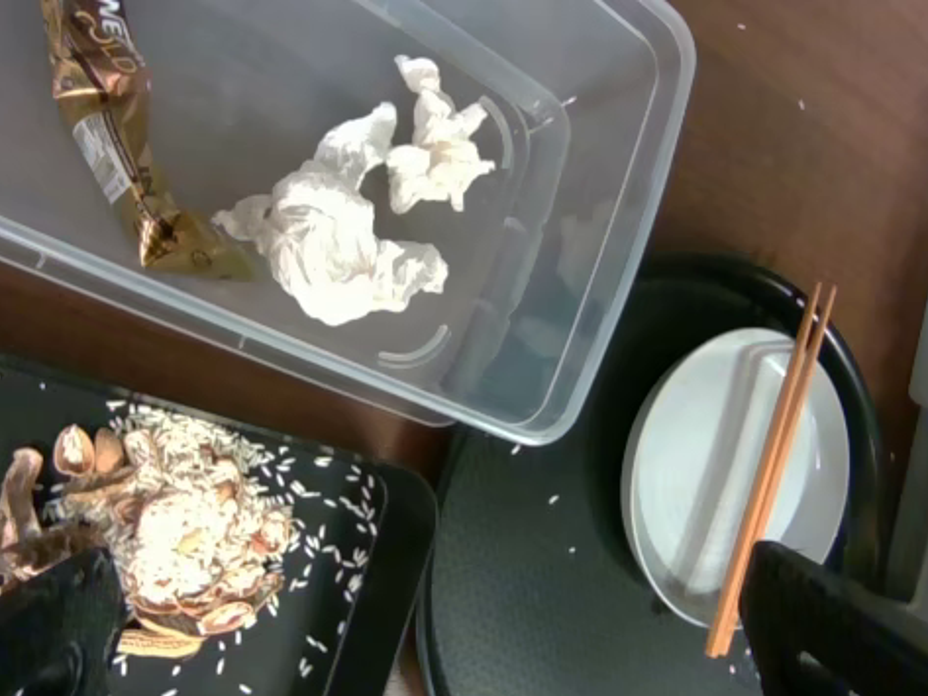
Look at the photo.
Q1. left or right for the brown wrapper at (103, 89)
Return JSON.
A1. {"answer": "left"}

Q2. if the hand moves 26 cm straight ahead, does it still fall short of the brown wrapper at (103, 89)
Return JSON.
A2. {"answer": false}

